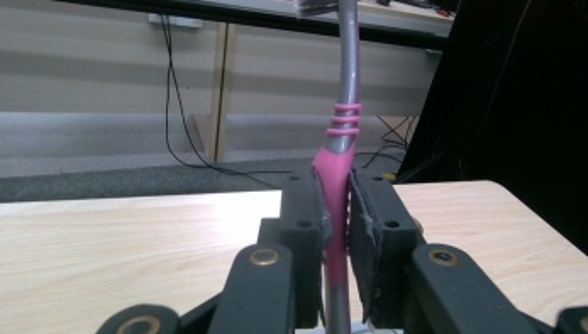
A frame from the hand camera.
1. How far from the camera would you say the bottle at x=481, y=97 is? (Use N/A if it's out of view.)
N/A
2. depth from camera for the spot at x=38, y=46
approximately 1152 mm
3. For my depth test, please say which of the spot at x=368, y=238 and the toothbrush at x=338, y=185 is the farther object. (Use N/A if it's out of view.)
the toothbrush at x=338, y=185
